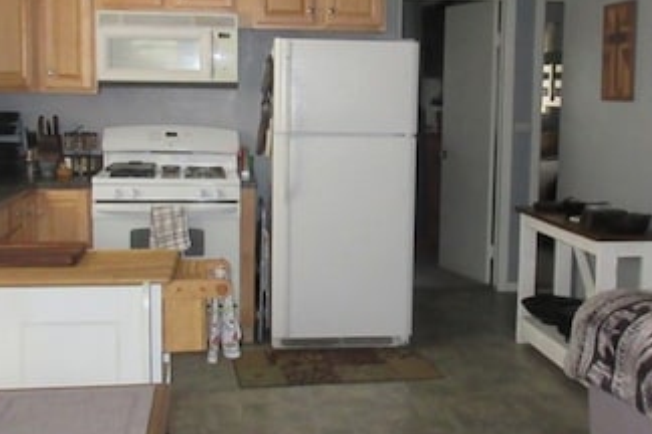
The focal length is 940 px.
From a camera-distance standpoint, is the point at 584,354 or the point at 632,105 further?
the point at 632,105

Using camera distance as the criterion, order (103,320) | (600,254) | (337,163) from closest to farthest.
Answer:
(103,320) → (600,254) → (337,163)

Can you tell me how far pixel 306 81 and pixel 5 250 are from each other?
2.18m

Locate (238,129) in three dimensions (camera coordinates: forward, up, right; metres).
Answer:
(5.45, 0.51, -0.51)

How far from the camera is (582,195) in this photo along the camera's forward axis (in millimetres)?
4862

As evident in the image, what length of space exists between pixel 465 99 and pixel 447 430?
324cm

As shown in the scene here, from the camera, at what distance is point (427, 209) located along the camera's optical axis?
740cm

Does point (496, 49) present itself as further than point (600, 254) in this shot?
Yes

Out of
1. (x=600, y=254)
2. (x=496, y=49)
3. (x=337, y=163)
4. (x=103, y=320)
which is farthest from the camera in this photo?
(x=496, y=49)

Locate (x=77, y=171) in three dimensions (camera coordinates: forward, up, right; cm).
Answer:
(525, 25, -137)

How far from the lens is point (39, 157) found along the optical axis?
17.1ft

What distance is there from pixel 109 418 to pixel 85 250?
1.16 metres

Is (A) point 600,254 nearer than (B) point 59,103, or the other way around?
(A) point 600,254

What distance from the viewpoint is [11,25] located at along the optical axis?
16.0 ft

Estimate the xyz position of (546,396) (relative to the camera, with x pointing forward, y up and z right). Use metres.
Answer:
(4.04, -0.78, 0.96)

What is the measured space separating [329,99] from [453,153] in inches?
87.6

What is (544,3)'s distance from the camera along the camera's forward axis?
6004mm

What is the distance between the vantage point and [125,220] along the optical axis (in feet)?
15.6

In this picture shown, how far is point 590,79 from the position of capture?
15.6 ft

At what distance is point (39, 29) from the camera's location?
4.96 m

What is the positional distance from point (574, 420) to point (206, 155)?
2487mm

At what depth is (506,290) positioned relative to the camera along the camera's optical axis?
6.10 m

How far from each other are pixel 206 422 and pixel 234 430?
14cm
